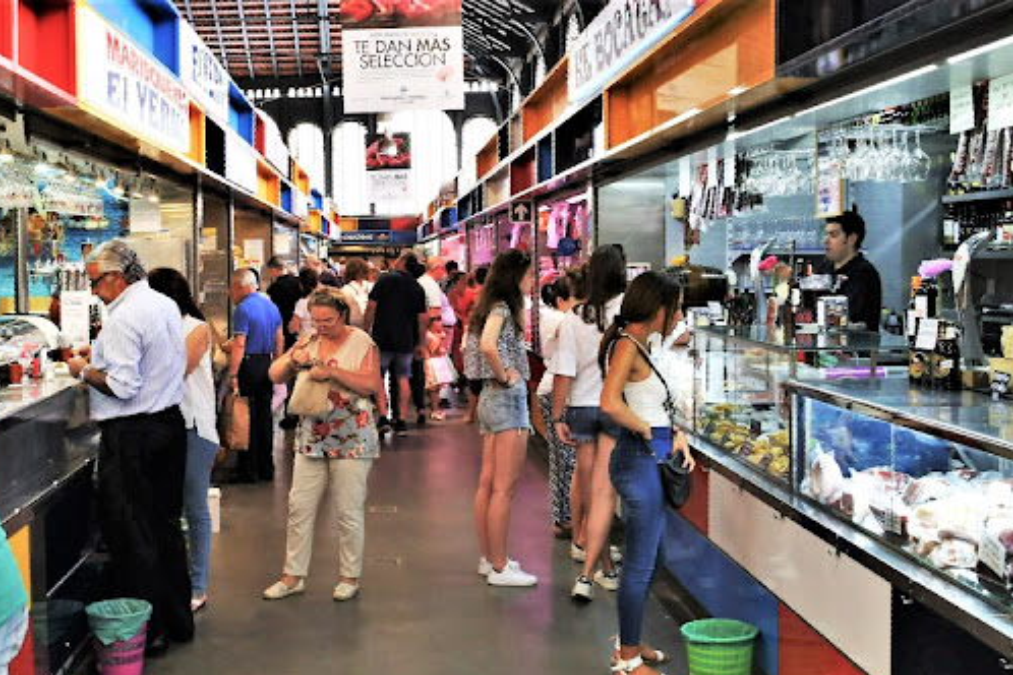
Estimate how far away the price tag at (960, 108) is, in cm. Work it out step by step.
Opposite edges: (962, 84), (961, 133)
True size: about 15.7 cm
Size in the image = sqrt((962 - 961)^2 + (133 - 84)^2) = 49 px
Focal length: about 1280 px
Distance = focal length * true size / size in the image = 1280 * 15.7 / 49 = 410.1 cm
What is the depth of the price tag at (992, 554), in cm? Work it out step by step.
Opposite edges: (984, 531), (1003, 577)
True size: about 12.9 cm
Size in the image = sqrt((1003 - 984)^2 + (577 - 531)^2) = 50 px
Distance = focal length * true size / size in the image = 1280 * 12.9 / 50 = 330.2 cm
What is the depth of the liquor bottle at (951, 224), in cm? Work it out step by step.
Opposite edges: (952, 206), (952, 246)
True size: about 30.7 cm
Size in the image = 246 - 206 = 40 px
Distance = focal length * true size / size in the image = 1280 * 30.7 / 40 = 982.4 cm
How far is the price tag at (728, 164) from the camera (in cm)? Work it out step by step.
Opposite edges: (729, 136), (729, 187)
True size: about 27.1 cm
Size in the image = 187 - 136 = 51 px
Distance = focal length * true size / size in the image = 1280 * 27.1 / 51 = 680.2 cm
